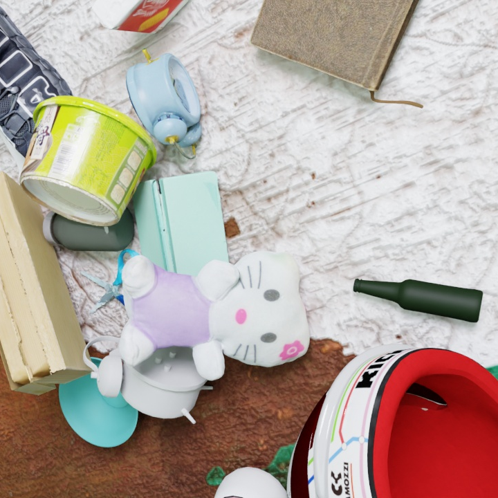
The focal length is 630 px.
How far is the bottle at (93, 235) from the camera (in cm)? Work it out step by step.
Endpoints: (43, 233), (134, 229)
Real size ≈ 11.5 cm
Size in pixels = √((134 - 43)² + (233 - 229)²) = 91 px
Depth = focal length · real size / size in pixels = 630 · 11.5 / 91 = 79.6 cm
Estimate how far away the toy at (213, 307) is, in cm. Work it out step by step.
Endpoints: (122, 330), (309, 330)
Real size ≈ 20.3 cm
Size in pixels = 309 - 122 = 187 px
Depth = focal length · real size / size in pixels = 630 · 20.3 / 187 = 68.4 cm
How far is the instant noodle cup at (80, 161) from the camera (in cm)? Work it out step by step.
Endpoints: (35, 108), (154, 164)
Real size ≈ 14.7 cm
Size in pixels = √((154 - 35)² + (164 - 108)²) = 132 px
Depth = focal length · real size / size in pixels = 630 · 14.7 / 132 = 70.2 cm
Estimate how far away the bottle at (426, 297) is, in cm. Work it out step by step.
Endpoints: (354, 283), (480, 307)
Real size ≈ 13.1 cm
Size in pixels = √((480 - 354)² + (307 - 283)²) = 128 px
Depth = focal length · real size / size in pixels = 630 · 13.1 / 128 = 64.5 cm
